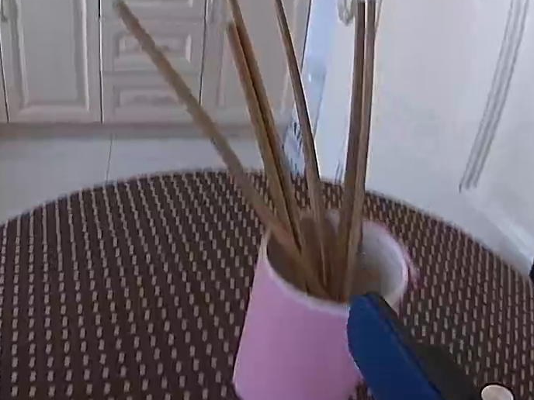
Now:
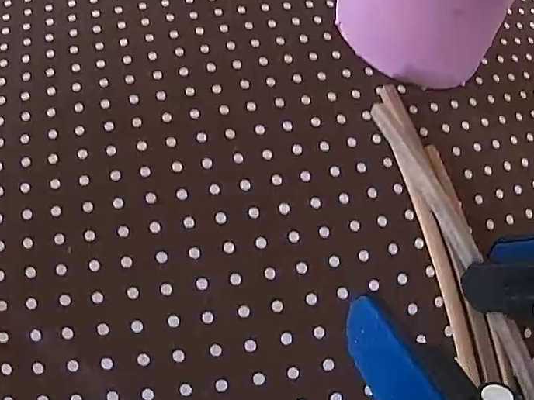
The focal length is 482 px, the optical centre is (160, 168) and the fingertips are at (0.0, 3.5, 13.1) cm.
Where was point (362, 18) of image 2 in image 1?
[248, 382]
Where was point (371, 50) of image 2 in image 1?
out of view
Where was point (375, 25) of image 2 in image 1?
[257, 386]
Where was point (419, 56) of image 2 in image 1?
out of view
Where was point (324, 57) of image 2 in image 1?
out of view
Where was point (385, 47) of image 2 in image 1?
out of view
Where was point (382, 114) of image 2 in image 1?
out of view
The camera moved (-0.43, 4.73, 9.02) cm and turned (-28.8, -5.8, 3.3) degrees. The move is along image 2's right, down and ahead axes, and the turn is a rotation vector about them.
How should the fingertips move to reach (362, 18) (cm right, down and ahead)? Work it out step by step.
Match in image 1: (248, 382)
Lens distortion: too large to triangulate
Estimated depth ≈ 18.5 cm
Right of the camera ≈ 8.6 cm
Down from the camera ≈ -6.3 cm
From the fingertips = (right, down, depth) − fingertips = (8.6, -6.3, 18.5) − (0.0, 3.5, 13.1) = (8.6, -9.8, 5.4) cm
Between the fingers? no
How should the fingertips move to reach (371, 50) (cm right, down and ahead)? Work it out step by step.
Match in image 1: out of view, so can't triangulate
Estimated depth ≈ 18.9 cm
Right of the camera ≈ 9.1 cm
Down from the camera ≈ -5.1 cm
From the fingertips = (right, down, depth) − fingertips = (9.1, -5.1, 18.9) − (0.0, 3.5, 13.1) = (9.1, -8.6, 5.8) cm
Between the fingers? no
